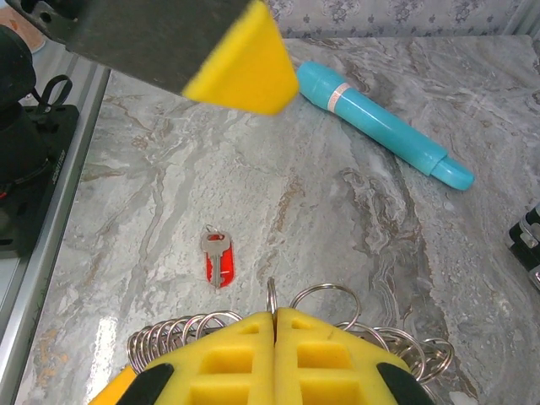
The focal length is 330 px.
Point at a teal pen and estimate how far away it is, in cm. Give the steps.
Location: (323, 86)
Edges: (298, 71), (472, 182)
Apparent size = √((472 - 298)² + (182 - 71)²) = 206 px
Actual size ≈ 23.2 cm
Depth = focal length × actual size / apparent size = 330 × 23.2 / 206 = 37.2 cm
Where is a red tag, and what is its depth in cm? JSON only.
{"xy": [228, 263], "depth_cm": 27.6}
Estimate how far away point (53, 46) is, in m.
0.479
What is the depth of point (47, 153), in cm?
32.4
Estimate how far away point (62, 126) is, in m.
0.358
